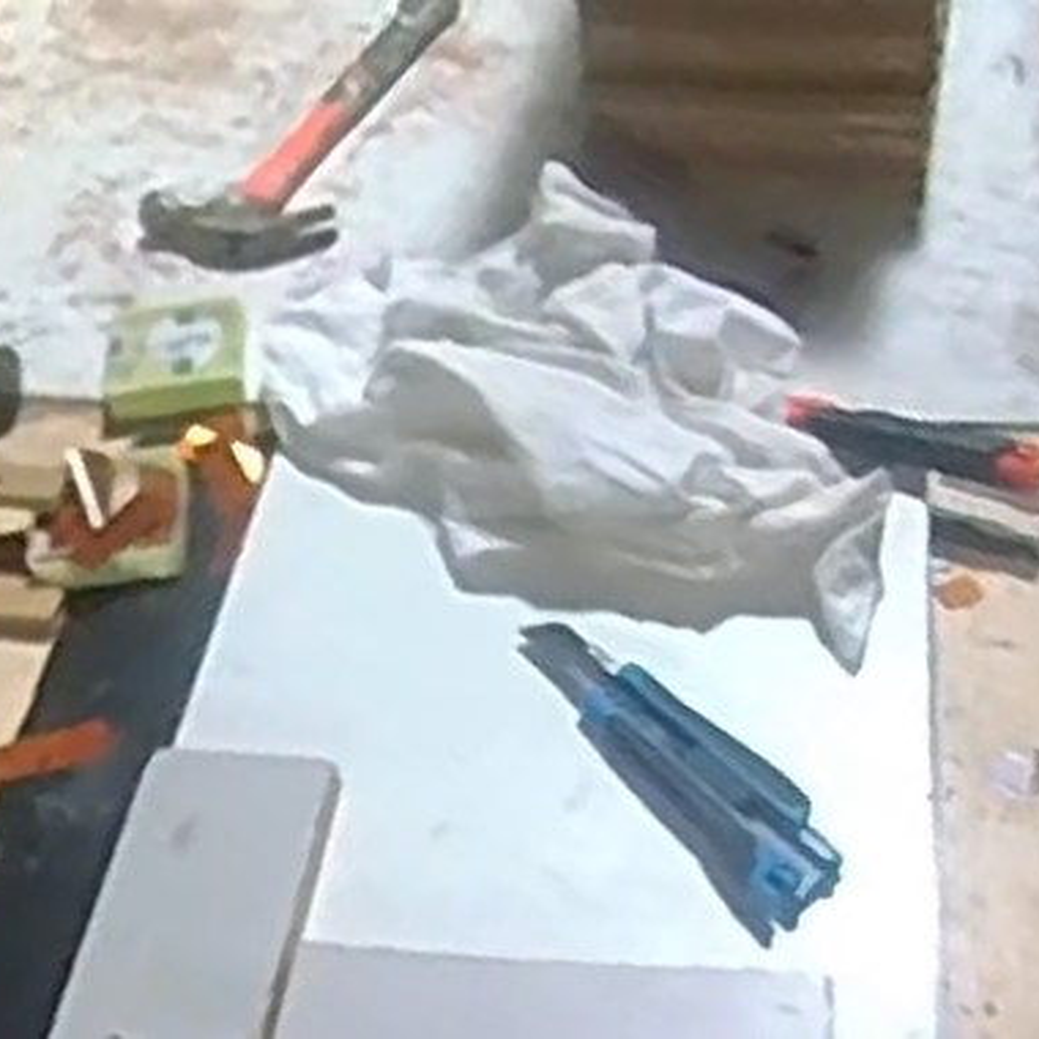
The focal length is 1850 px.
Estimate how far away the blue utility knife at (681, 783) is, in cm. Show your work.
Edges: (539, 623), (794, 929)
Actual size across the line of sight ≈ 15.4 cm
Apparent size = √((794 − 539)² + (929 − 623)²) = 398 px
Depth = focal length × actual size ÷ apparent size = 1850 × 15.4 ÷ 398 = 71.6 cm
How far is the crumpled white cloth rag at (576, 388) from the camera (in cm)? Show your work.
Edges: (321, 286), (859, 670)
Actual size across the line of sight ≈ 29.9 cm
Apparent size = √((859 − 321)² + (670 − 286)²) = 661 px
Depth = focal length × actual size ÷ apparent size = 1850 × 29.9 ÷ 661 = 83.7 cm
